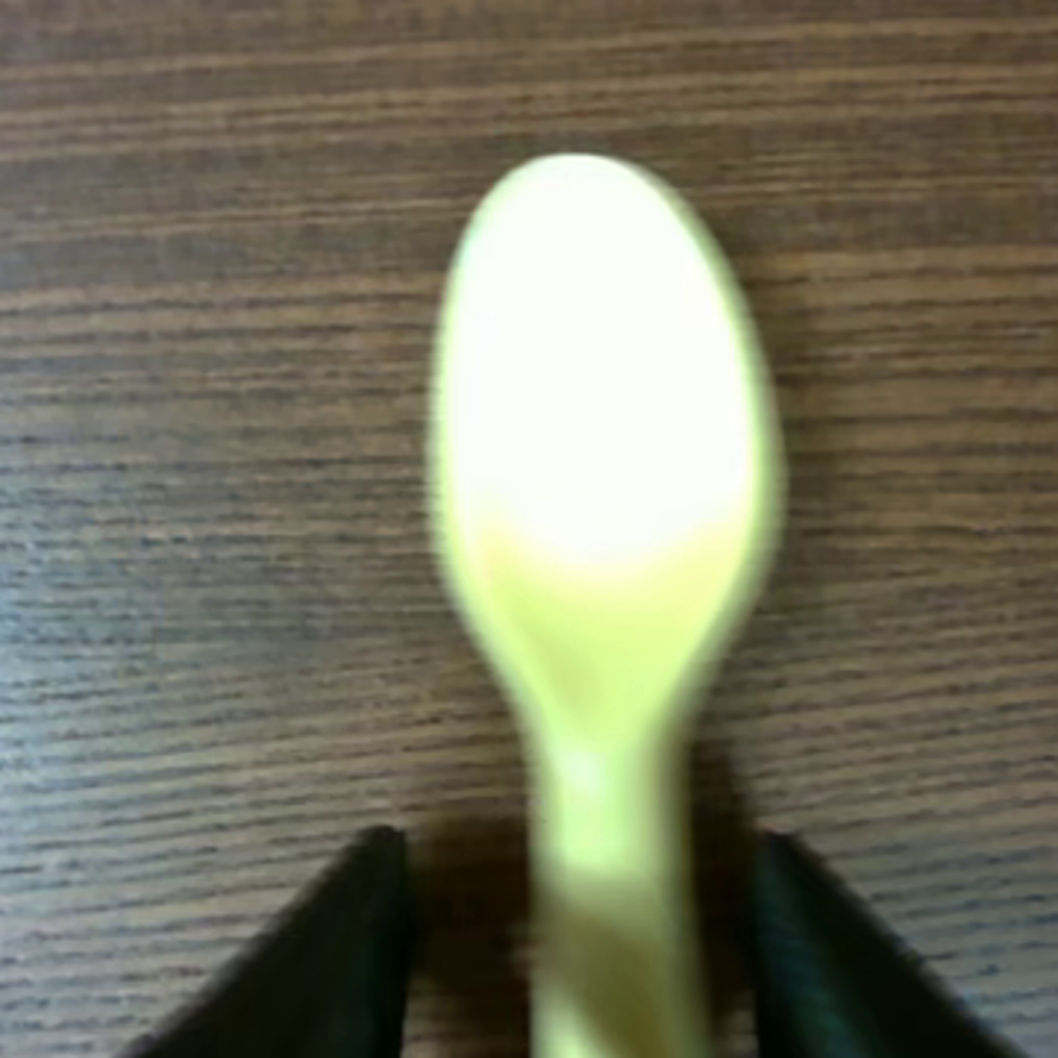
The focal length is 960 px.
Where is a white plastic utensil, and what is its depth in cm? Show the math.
Position in the image: (603, 415)
Opposite edges: (456, 606), (747, 606)
Span in the image = 747 - 456 = 291 px
Real span ~ 3.0 cm
Depth = focal length * real span / span in the image = 960 * 3.0 / 291 = 9.9 cm
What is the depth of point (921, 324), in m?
0.107
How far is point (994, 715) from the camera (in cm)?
10.2
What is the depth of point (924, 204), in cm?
10.9
